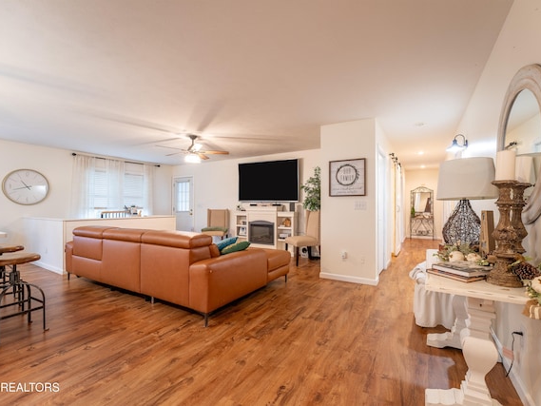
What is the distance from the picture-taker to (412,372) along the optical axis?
70.7 inches

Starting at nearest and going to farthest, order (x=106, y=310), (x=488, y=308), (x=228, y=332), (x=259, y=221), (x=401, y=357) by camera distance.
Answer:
1. (x=488, y=308)
2. (x=401, y=357)
3. (x=228, y=332)
4. (x=106, y=310)
5. (x=259, y=221)

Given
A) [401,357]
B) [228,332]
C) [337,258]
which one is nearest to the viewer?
[401,357]

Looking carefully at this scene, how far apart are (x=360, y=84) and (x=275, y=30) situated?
1218 mm

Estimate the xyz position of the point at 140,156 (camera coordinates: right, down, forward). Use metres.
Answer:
(-3.39, -1.22, 6.87)

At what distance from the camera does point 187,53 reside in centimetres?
219

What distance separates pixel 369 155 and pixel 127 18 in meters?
3.16

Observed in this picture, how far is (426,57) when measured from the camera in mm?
2176

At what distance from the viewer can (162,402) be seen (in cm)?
154

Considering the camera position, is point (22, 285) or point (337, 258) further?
point (337, 258)

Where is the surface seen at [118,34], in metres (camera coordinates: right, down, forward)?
(-1.12, -1.24, 1.94)

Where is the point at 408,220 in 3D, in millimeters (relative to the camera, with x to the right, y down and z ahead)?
(4811, 596, 8837)

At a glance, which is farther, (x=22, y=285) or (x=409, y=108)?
(x=409, y=108)

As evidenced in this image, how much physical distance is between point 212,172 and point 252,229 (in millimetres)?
2245

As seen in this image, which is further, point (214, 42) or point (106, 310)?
point (106, 310)

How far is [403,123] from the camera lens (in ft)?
12.8

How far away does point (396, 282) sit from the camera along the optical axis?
3.84 metres

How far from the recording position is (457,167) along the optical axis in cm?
175

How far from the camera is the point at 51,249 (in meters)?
4.54

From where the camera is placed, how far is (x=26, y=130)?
14.9 ft

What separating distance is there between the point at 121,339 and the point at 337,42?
302 cm

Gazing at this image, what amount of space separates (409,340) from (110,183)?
7.32 metres

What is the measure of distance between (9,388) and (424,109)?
469 cm
